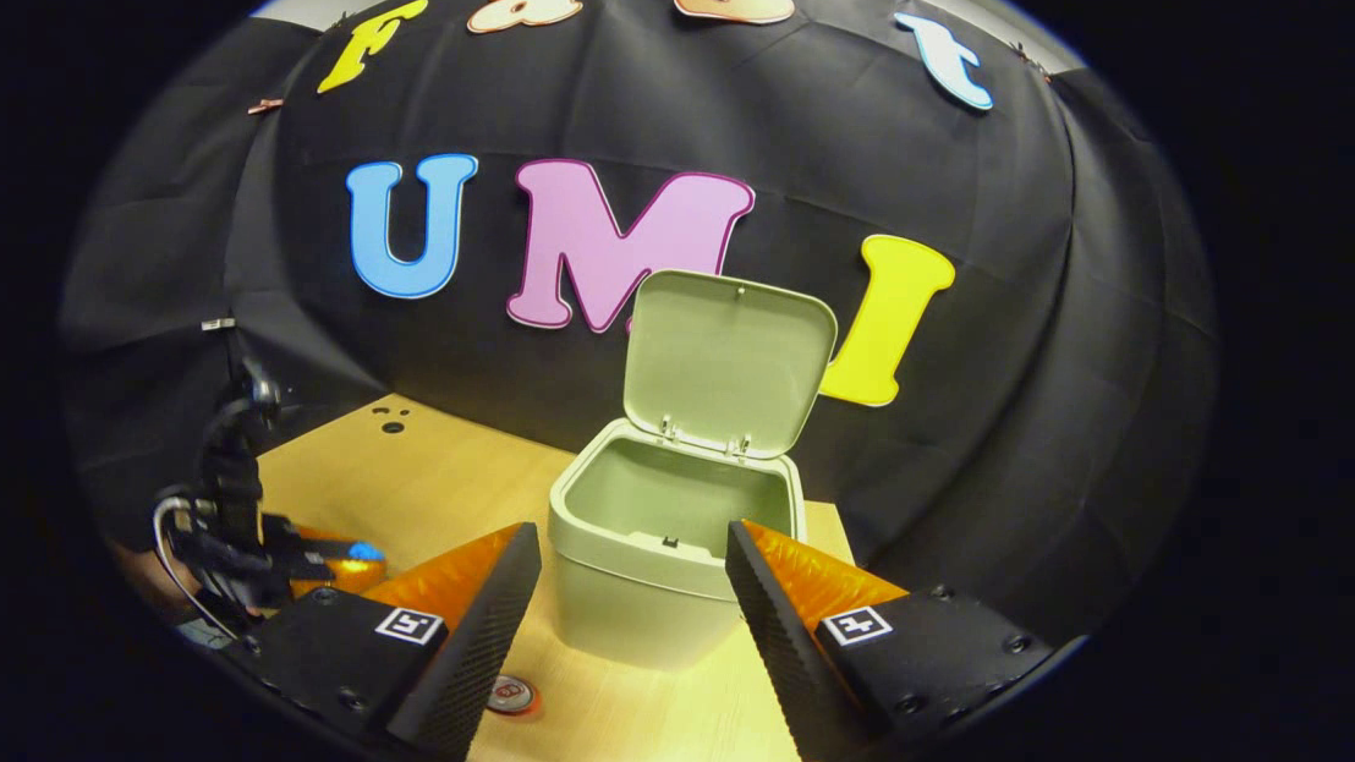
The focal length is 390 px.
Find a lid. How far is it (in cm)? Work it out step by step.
Location: (728, 336)
Endpoints: (630, 343), (819, 384)
Apparent size = √((819 − 630)² + (384 − 343)²) = 193 px
True size ≈ 19.4 cm
Distance from the camera = focal length × true size ÷ apparent size = 390 × 19.4 ÷ 193 = 39.2 cm
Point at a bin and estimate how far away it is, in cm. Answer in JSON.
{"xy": [685, 469], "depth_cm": 43.5}
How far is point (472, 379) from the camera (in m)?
0.750
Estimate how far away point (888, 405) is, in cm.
55.1
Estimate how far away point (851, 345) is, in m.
0.528
